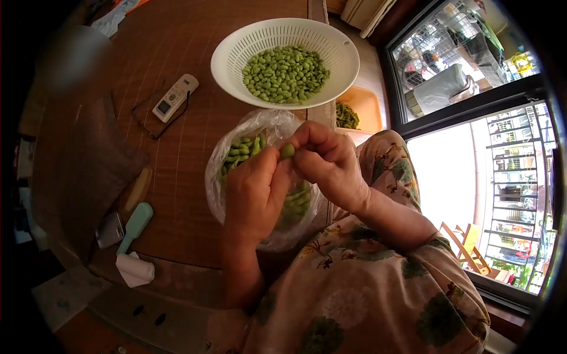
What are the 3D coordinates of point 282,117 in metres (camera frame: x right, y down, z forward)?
(-0.012, -0.127, 0.310)

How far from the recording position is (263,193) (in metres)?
0.185

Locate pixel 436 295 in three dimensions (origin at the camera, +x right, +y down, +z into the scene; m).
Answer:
(0.176, 0.129, 0.131)

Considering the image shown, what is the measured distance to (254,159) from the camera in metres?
0.195

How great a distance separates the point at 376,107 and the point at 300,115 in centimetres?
56.3

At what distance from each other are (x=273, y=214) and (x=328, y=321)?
0.156m

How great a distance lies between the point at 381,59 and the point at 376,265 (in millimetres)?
1406

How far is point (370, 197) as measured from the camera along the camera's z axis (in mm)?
213

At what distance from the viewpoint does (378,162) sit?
474 millimetres

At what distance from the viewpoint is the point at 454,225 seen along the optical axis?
4.073 ft

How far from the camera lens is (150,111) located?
0.321 m

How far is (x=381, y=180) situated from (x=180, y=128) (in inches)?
21.05

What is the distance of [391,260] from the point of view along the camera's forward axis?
213mm

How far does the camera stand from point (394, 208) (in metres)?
0.229

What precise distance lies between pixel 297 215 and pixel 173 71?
480mm

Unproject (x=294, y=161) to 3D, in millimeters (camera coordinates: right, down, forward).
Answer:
(6, -30, 201)

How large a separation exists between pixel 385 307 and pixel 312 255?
0.173 meters

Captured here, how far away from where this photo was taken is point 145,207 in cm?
29.9
